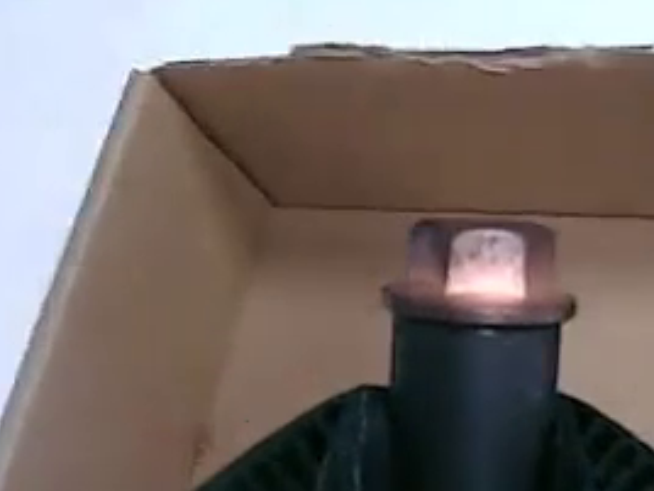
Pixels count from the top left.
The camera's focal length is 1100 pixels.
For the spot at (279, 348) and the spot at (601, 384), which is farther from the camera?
spot at (279, 348)
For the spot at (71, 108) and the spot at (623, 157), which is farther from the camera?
spot at (71, 108)
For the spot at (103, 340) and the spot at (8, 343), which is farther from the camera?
spot at (8, 343)
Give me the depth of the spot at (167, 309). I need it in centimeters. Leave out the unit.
22.7
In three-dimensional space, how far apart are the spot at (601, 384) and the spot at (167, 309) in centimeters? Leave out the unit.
8.7
